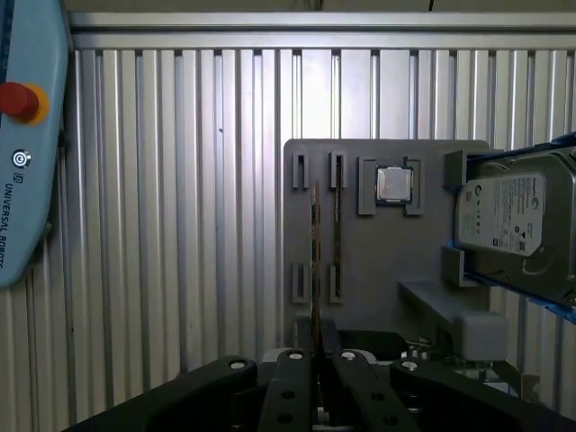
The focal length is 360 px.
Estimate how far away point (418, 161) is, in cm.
34.4
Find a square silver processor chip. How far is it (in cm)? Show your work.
Pixel: (394, 179)
Endpoints: (394, 166), (394, 202)
Size in the image = 202 - 166 = 36 px
Real size ≈ 3.5 cm
Distance = focal length · real size / size in the image = 360 · 3.5 / 36 = 35.0 cm
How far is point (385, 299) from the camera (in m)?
0.360
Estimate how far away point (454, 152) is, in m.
0.331
